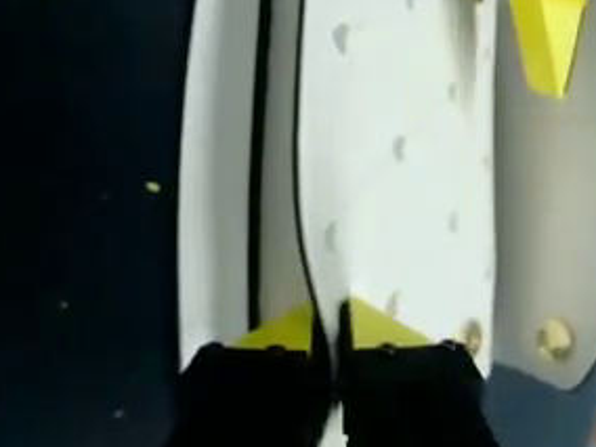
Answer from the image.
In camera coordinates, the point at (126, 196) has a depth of 5.0 inches.
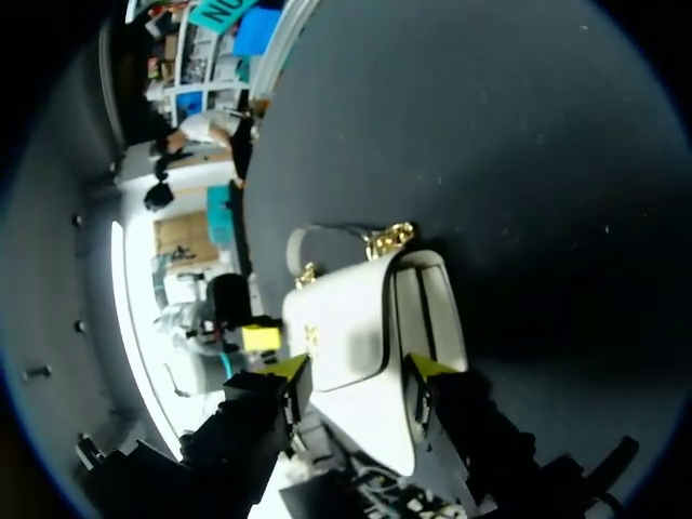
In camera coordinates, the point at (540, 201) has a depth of 3.0 inches.
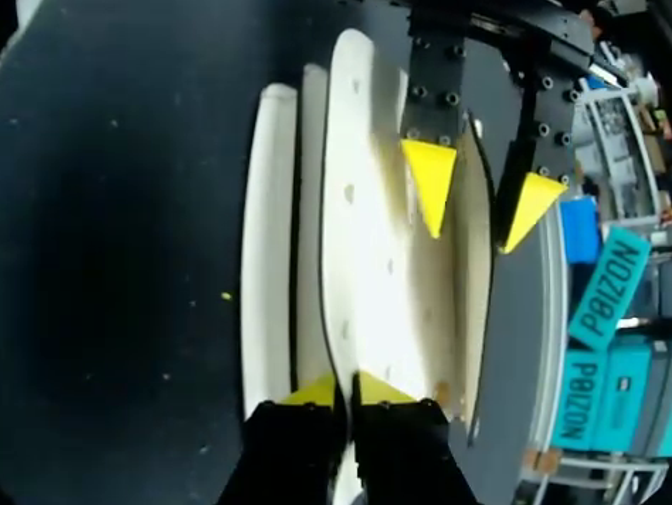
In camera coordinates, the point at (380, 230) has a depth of 4.8 inches.
